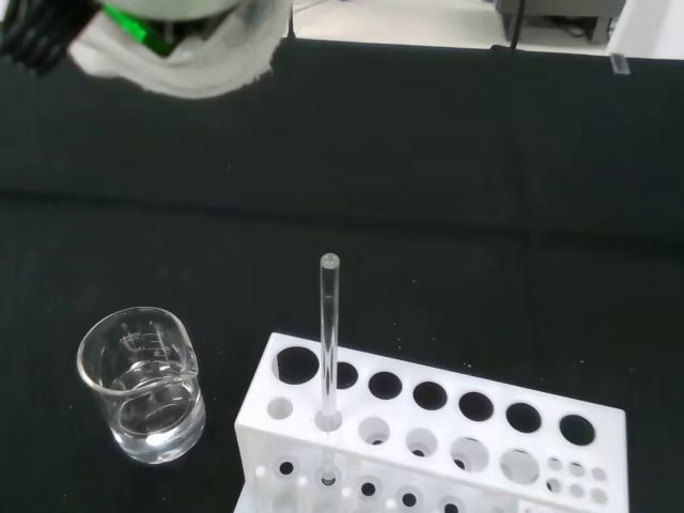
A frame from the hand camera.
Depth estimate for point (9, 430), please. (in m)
0.480 m
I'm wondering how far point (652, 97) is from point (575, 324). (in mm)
384 mm
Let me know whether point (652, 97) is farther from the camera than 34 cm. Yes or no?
yes
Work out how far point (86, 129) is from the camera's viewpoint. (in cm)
72.6 cm
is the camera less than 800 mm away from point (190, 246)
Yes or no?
yes
